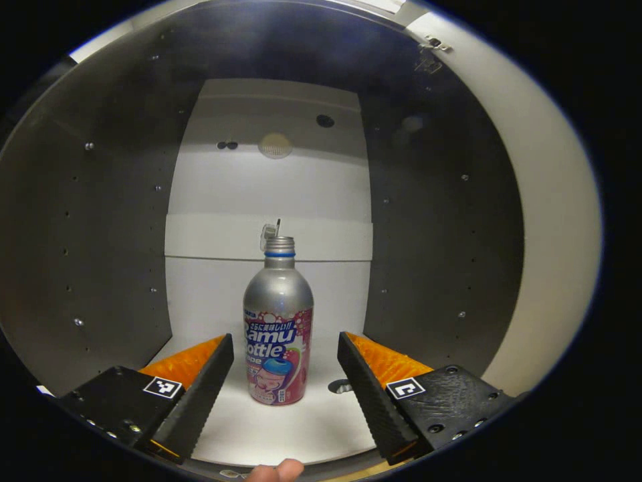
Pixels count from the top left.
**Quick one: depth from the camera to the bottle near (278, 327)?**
Around 154 mm.

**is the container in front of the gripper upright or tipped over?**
standing upright

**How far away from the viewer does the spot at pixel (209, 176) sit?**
Maybe 272 mm.

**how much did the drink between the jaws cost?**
Can't tell the price from this photo.

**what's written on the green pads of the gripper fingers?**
The gripper finger pads aren't green, they're black with orange behind them, and I see no writing on them.

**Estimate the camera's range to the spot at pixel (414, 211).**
Looks like 243 mm.

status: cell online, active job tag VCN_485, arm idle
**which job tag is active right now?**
VCN_485

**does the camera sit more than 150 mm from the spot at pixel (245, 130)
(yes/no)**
yes

